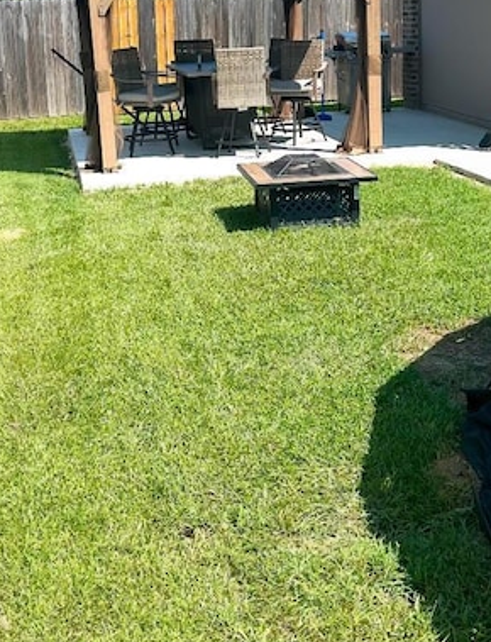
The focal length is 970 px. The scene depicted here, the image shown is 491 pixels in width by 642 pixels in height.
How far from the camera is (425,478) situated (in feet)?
12.6

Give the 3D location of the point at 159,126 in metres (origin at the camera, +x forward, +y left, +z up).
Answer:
(11.84, 1.07, 2.42)

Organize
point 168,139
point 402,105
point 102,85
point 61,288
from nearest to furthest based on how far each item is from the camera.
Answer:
point 61,288 → point 102,85 → point 168,139 → point 402,105

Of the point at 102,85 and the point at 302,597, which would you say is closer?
the point at 302,597

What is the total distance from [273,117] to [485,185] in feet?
15.0

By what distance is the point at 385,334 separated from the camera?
5.24 metres

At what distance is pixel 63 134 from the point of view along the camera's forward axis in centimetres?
1360

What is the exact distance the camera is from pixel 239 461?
13.3 feet

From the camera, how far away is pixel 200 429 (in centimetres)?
435

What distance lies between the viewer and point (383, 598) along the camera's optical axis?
10.5 feet

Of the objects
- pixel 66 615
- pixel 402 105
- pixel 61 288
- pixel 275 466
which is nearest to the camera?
pixel 66 615

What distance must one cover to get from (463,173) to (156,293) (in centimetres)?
427

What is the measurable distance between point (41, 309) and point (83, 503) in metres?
2.39

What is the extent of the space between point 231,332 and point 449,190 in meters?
3.80

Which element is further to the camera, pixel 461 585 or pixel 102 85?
pixel 102 85

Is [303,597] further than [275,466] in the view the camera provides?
No

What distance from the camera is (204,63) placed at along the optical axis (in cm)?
1172

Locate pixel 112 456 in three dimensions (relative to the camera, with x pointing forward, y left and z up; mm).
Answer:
(4163, 552, -550)

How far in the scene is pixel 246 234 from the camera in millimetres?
7311

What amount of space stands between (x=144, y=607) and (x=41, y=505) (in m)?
0.79

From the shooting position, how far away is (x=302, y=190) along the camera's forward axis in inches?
290

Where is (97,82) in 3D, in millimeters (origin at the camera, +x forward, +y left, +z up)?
(9671, 1523, 2439)

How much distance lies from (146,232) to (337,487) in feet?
13.5
